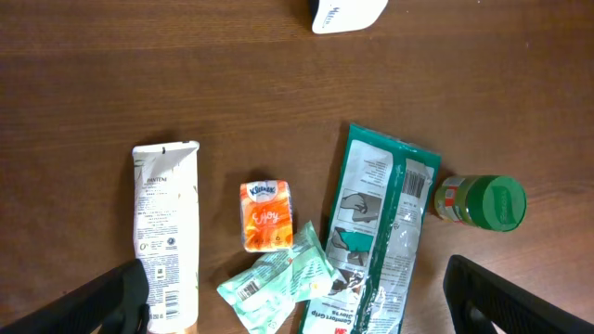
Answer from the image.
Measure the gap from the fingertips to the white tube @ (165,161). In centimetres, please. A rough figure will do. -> 26 centimetres
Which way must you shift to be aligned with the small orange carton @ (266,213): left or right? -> Left
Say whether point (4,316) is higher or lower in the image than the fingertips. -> Lower
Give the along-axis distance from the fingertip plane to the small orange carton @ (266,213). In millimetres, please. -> 204 millimetres
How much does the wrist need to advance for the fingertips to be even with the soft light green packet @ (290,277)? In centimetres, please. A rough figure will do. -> 17 centimetres
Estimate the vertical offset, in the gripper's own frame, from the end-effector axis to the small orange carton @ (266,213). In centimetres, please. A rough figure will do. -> Down: 12 centimetres
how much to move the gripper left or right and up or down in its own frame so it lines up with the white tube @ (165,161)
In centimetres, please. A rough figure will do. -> Left: 14 centimetres and down: 6 centimetres
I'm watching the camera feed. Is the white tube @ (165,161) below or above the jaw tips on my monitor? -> Above
